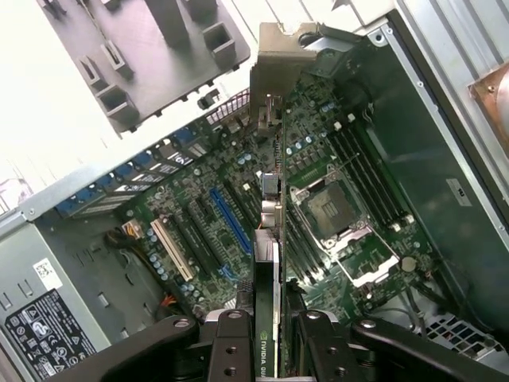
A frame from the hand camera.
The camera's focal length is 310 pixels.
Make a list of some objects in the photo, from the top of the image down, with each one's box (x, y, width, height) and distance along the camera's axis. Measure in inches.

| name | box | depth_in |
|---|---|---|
| black plastic panel | [38, 0, 212, 132] | 16.1 |
| metal computer case | [0, 1, 509, 349] | 10.7 |
| green motherboard | [119, 74, 314, 249] | 15.8 |

